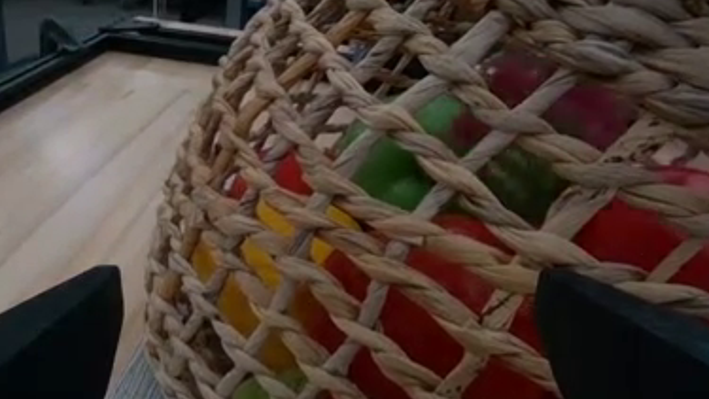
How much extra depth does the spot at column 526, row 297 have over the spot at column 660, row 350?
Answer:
5.0cm
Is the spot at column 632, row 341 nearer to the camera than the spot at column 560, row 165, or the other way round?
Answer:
the spot at column 632, row 341
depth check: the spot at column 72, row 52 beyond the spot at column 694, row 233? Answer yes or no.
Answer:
yes
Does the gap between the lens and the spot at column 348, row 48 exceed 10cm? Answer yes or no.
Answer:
yes
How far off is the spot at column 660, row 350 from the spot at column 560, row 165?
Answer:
5.5cm
